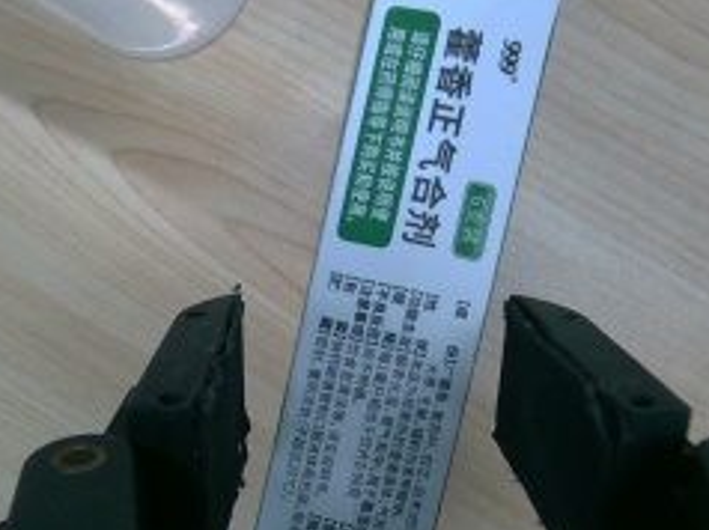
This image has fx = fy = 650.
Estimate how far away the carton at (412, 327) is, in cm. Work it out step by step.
Real span ≈ 2.2 cm
Edges: (306, 304), (477, 342)
Span in pixels = √((477 - 306)² + (342 - 304)²) = 175 px
Distance from the camera = focal length × real span / span in pixels = 650 × 2.2 / 175 = 8.2 cm
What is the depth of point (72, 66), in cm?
19.1
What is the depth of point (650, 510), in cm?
7.2
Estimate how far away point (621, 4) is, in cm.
18.6
